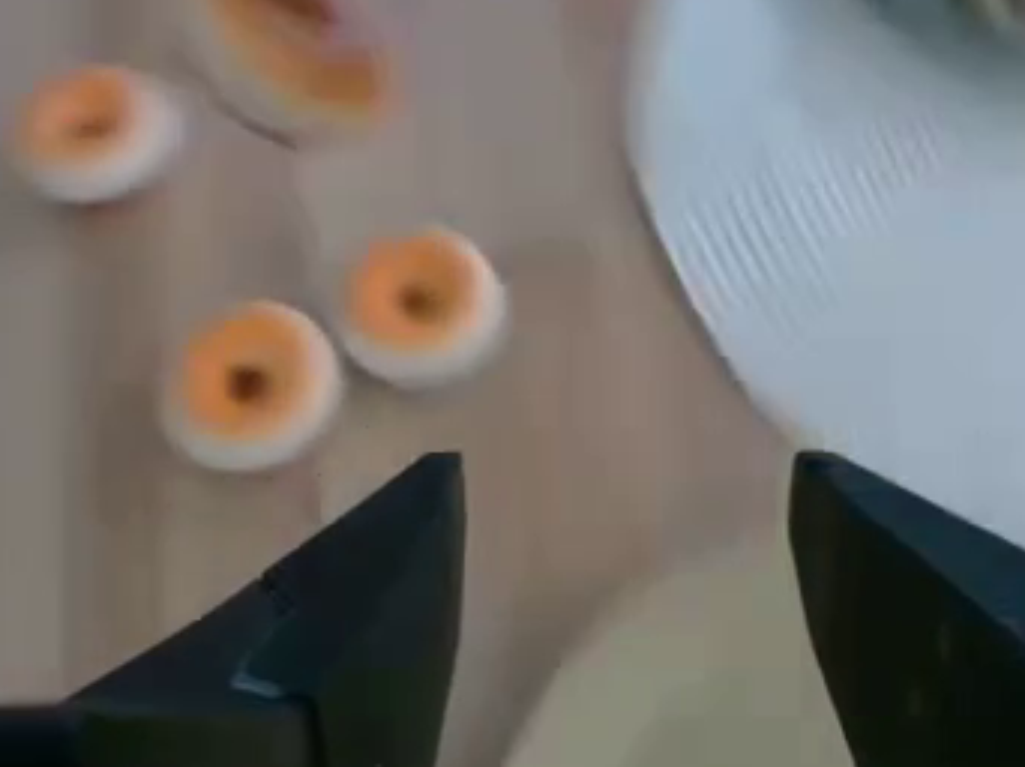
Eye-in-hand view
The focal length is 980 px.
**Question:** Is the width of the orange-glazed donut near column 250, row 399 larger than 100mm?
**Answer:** No

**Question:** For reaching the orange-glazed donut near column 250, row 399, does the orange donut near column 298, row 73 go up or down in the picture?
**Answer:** down

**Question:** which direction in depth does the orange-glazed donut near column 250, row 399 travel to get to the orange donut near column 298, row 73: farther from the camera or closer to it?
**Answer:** closer

